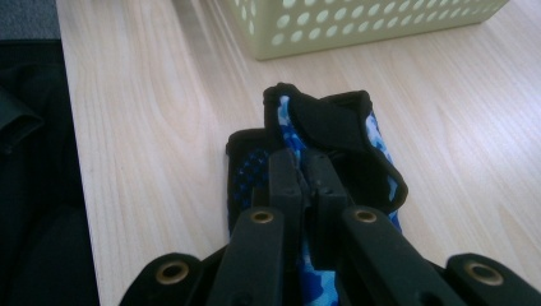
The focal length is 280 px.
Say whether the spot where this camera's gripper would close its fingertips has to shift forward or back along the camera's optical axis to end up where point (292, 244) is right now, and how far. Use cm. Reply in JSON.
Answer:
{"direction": "back", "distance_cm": 3.4}

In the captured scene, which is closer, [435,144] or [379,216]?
[379,216]

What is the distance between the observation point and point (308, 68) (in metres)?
0.219

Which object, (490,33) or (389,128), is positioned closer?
(389,128)

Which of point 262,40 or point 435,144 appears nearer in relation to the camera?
point 262,40

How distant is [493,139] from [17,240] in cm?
40.1

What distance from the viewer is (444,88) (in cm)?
23.9

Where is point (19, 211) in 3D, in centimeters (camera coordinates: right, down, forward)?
(-21.7, 5.0, 23.9)

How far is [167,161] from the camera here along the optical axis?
16.7cm

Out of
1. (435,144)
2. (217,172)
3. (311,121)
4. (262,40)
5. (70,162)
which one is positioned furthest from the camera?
(70,162)

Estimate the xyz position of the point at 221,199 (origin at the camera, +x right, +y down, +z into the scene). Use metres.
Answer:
(-0.029, 0.027, 0.163)

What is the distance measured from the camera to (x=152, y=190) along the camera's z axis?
0.158 meters

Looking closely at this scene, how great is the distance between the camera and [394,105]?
0.220 metres

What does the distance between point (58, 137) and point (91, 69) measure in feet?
0.466

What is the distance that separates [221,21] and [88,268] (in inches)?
9.18

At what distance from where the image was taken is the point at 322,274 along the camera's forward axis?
0.084m

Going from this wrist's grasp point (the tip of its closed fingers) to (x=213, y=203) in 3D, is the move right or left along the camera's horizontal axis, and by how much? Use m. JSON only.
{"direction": "left", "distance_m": 0.042}

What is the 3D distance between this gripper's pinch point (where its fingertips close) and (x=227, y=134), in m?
0.081

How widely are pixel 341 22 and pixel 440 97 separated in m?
0.110

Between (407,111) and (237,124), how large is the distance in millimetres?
136

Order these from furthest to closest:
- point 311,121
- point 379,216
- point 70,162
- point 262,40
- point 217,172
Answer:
point 70,162 > point 262,40 > point 217,172 > point 311,121 > point 379,216

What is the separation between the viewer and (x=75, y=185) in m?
0.277

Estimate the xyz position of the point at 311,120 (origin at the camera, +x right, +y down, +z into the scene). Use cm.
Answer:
(1.6, -1.2, 10.3)

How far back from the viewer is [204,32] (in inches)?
8.45

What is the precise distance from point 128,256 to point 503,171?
0.874ft

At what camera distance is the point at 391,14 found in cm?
21.5

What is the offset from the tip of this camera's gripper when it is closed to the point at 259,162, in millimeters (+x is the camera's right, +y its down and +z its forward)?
(-14, -1, 34)
